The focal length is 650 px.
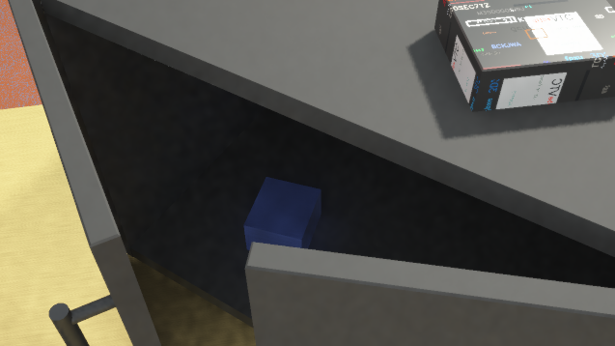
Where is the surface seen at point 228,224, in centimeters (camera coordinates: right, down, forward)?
(-7.9, 5.2, 65.2)

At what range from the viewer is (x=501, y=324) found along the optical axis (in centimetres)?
27.9

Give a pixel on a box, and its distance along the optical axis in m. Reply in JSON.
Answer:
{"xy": [537, 43], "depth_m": 0.331}

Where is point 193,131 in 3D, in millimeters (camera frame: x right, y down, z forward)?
(-114, -41, 651)

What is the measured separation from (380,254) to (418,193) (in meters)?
0.09

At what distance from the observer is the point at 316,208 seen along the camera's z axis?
0.63 meters

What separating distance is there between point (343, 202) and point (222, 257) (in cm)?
13.6

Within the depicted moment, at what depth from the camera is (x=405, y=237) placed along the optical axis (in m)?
0.64

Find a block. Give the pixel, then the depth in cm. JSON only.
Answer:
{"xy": [283, 215], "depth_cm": 61.0}

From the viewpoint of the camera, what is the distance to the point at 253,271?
0.915 feet

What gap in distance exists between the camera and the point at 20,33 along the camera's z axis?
390mm

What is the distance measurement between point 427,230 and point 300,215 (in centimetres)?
13.0

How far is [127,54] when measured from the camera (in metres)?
0.52

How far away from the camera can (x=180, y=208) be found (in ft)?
2.19

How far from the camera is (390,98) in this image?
0.35m
